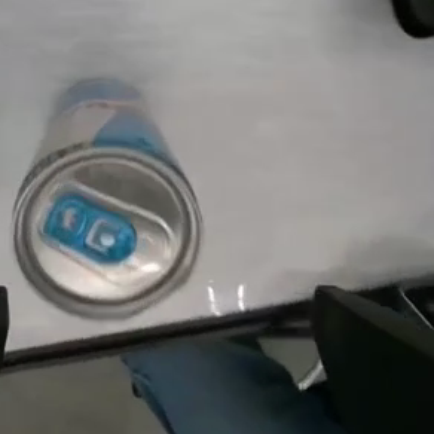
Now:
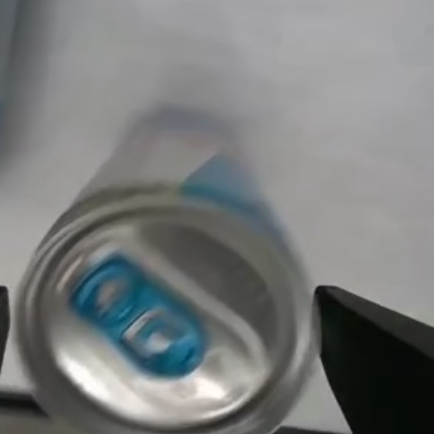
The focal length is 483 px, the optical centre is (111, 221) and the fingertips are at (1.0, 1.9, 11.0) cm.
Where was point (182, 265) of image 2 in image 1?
[107, 188]
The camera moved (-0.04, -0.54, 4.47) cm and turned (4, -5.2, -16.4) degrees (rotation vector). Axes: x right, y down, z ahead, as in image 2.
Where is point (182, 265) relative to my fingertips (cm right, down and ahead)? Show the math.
Match in image 1: (107, 188)
Lens distortion: small
Corrected for the turn = (107, 188) rotated by (-4, 5.2, 16.4) degrees = (155, 228)
Parallax in y = 228 − 265 = -37 px
Pixels from centre = 228 − 221 = 7 px
Depth = (focal length × move down − pixels from centre × move ahead) / parallax = (483 × (-0.54) − 7 × 4.47) / (-37) = (-260.82 − 31.29) / (-37) = -292.11 / (-37) = 7.9 cm
Right of the camera = (x − centre x) × depth / focal length = (182 − 111) × 7.9 / 483 = 1.2 cm
Down from the camera = (y − centre y) × depth / focal length = (265 − 221) × 7.9 / 483 = 0.7 cm
From the fingertips = (right, down, depth) − fingertips = (1.2, 0.7, 7.9) − (1.0, 1.9, 11.0) = (0.2, -1.2, -3.1) cm
Between the fingers? no
